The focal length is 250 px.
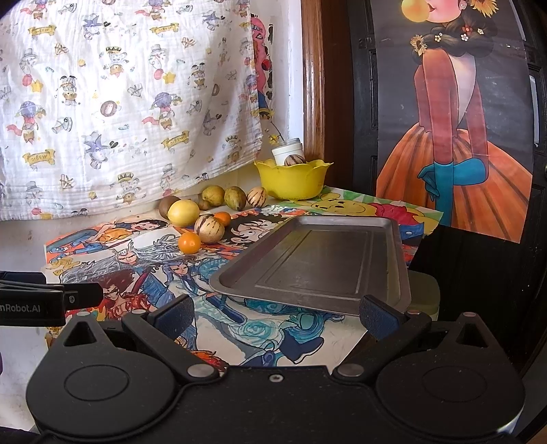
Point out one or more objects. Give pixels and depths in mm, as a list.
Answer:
- striped melon (209, 228): 375 mm
- yellow bowl (293, 179): 619 mm
- lemon (183, 212): 454 mm
- bare metal tray (318, 261): 326 mm

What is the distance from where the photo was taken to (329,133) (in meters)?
0.770

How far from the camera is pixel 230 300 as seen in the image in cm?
24.9

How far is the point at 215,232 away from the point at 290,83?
0.650m

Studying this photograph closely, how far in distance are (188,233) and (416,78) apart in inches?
34.38

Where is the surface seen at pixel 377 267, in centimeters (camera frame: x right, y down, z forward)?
(12.2, 3.9, 29.2)

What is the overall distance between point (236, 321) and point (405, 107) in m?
0.878

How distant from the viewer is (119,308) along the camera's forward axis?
213mm

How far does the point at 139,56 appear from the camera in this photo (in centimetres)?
38.5

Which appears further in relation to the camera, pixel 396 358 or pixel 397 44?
pixel 397 44

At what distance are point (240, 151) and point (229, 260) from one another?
16.70 inches

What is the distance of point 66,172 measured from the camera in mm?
353

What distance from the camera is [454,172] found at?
0.688m

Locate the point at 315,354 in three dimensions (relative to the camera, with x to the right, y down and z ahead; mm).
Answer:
(28, 87, 173)

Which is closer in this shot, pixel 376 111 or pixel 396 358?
pixel 396 358

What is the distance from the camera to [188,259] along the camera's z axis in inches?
13.08

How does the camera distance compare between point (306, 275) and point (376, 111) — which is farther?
point (376, 111)

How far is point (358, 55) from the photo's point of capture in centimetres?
76.3
